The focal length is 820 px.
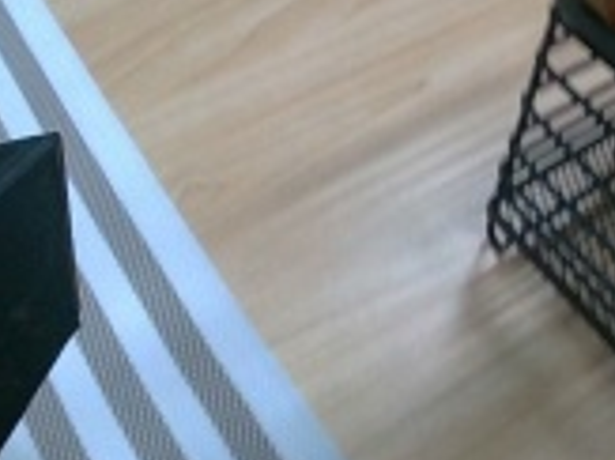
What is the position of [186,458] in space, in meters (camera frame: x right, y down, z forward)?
(-0.034, 0.065, 0.247)

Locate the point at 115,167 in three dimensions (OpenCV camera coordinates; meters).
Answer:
(-0.069, -0.023, 0.301)

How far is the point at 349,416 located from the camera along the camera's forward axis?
0.25 metres

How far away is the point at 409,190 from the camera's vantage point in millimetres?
296

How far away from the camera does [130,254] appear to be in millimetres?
282

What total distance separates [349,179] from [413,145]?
2.9 cm

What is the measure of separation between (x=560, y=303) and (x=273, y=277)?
0.10 metres

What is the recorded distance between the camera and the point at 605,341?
26.3cm

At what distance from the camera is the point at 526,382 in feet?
0.84

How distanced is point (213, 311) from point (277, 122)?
8.1 cm

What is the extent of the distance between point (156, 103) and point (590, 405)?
0.19 m

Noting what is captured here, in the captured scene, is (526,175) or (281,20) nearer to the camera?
(526,175)

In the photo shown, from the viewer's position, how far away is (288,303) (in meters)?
0.27

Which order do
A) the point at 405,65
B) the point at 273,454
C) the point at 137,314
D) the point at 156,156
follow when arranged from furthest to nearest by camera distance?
the point at 405,65, the point at 156,156, the point at 137,314, the point at 273,454

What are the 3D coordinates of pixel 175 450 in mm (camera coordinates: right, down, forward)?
(-38, 63, 248)

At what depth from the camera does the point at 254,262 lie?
0.28 meters

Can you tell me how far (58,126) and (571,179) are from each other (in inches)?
7.47

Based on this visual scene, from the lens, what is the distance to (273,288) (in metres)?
0.28

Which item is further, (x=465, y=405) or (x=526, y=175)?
(x=526, y=175)

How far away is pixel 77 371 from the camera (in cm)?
26.1

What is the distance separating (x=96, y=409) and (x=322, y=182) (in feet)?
0.35

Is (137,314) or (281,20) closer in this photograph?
(137,314)

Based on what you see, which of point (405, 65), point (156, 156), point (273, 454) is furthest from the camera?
point (405, 65)
